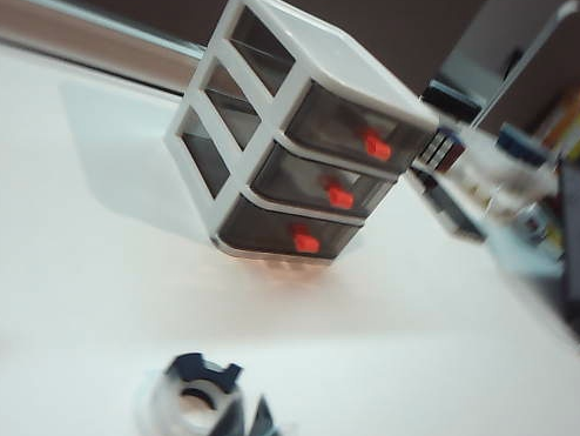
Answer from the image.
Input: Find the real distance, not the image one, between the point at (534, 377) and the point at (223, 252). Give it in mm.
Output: Estimated: 354 millimeters.
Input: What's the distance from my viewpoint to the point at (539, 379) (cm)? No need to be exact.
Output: Close to 55 centimeters.
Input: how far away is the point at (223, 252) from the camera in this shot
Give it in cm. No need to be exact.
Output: Approximately 42 centimeters.
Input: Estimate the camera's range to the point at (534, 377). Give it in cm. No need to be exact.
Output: About 55 centimeters from the camera.
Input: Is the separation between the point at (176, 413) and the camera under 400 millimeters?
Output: Yes
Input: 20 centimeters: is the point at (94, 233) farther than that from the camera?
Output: Yes
